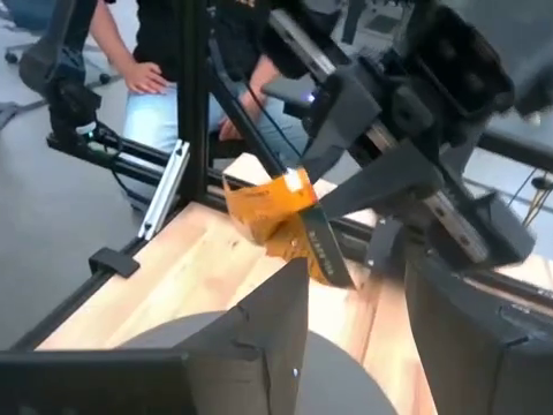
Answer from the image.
Operator: Does the hand's line of travel pass the sachet at (286,213) at a distance of 0.49 inches or less?
Robot: no
Operator: How far ahead, along the approach direction, is the sachet at (286,213) from the gripper fingers (inches)?
Robot: around 0.9 inches
